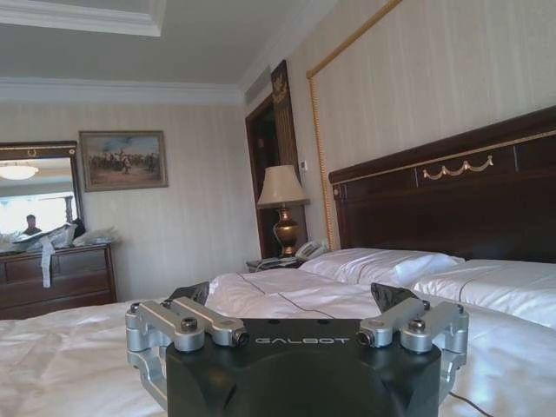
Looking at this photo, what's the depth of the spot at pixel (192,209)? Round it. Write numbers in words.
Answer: Three hundred seventy-four centimetres
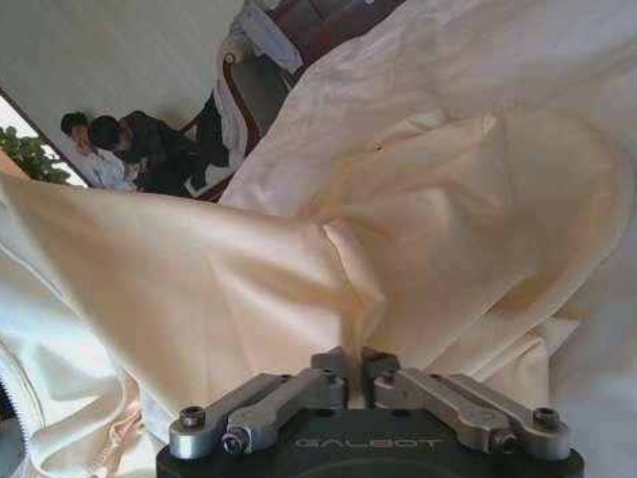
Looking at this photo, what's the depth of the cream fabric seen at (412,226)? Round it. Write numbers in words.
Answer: Thirty centimetres
